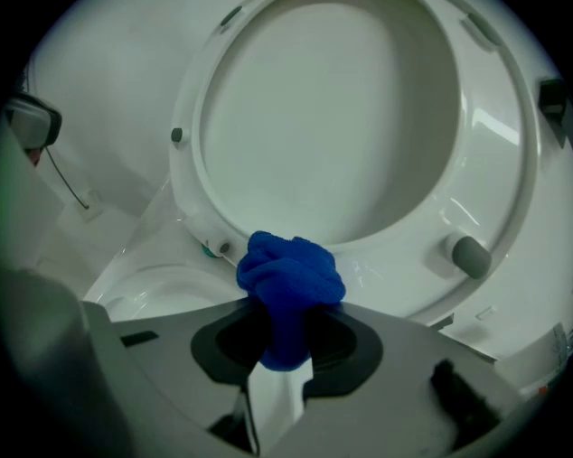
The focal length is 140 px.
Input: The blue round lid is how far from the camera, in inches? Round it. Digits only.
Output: Blue round lid not found.
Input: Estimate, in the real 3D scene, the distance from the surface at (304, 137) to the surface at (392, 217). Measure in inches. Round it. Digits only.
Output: 4
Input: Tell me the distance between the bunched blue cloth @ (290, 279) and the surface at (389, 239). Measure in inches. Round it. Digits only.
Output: 3
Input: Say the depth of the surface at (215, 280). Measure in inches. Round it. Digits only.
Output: 5
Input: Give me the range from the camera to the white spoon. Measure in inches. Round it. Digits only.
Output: No white spoon visible.
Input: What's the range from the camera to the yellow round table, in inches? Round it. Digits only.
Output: Not visible.
